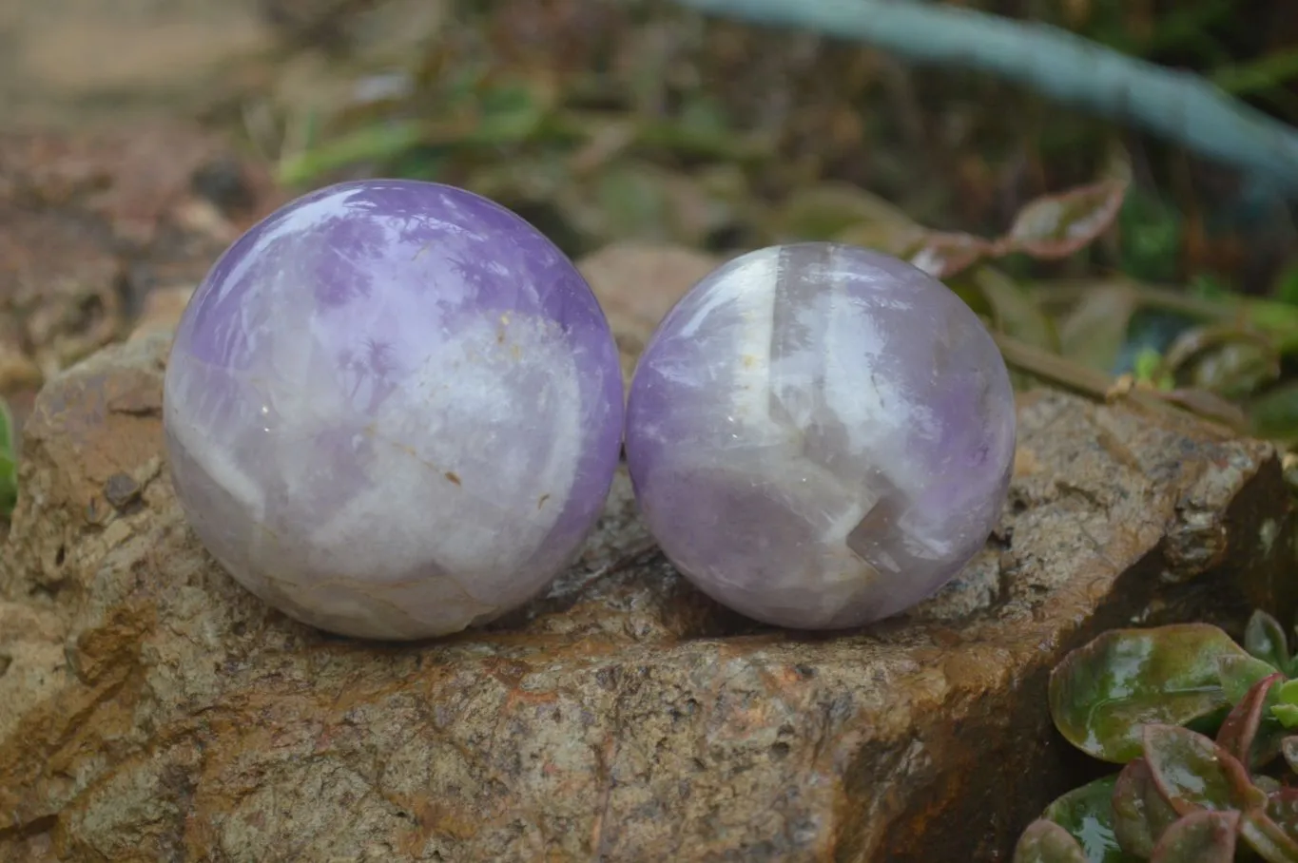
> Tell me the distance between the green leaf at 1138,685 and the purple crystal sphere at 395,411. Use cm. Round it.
Straight line: 10 cm.
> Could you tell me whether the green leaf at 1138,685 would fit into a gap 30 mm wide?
Yes
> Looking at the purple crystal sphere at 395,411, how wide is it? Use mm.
54 mm
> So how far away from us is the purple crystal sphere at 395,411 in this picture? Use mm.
The camera is 234 mm from the purple crystal sphere at 395,411.
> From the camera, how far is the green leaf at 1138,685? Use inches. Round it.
Depth: 10 in.
